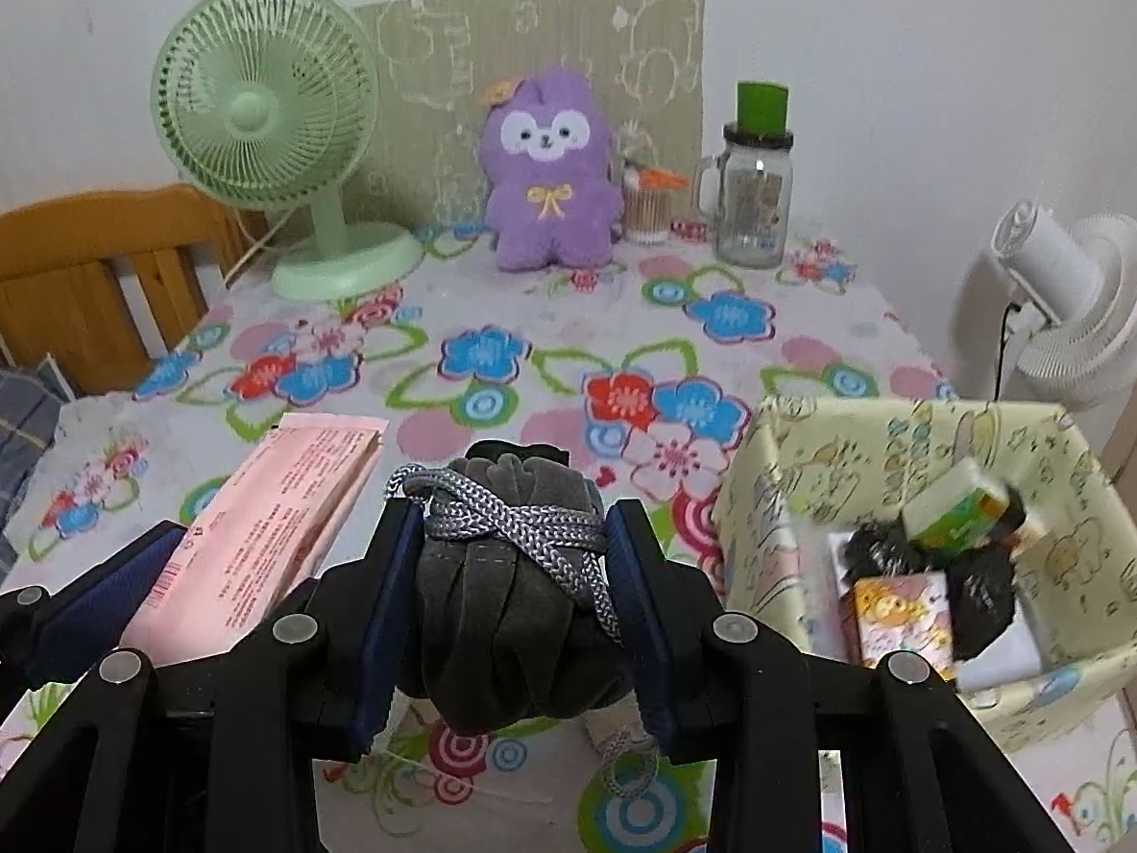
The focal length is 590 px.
Prompt: Is the width of the purple plush shorter than 9.5 cm?
Response: No.

Prompt: In the image, to move the purple plush to the pink pack, is the direction down or up?
Response: down

Prompt: Going by the picture alone, is the purple plush up or down from the dark grey drawstring pouch? One word.
Response: up

Prompt: Camera-relative depth: does the dark grey drawstring pouch move closer or farther to get to the purple plush?
Response: farther

Prompt: Taking the dark grey drawstring pouch as the fixed target, in which direction, right or left, must the green fan travel within the frame?
Response: right

Prompt: Imagine someone sliding the pink pack over to the purple plush. Right or left, in the image?
Response: right

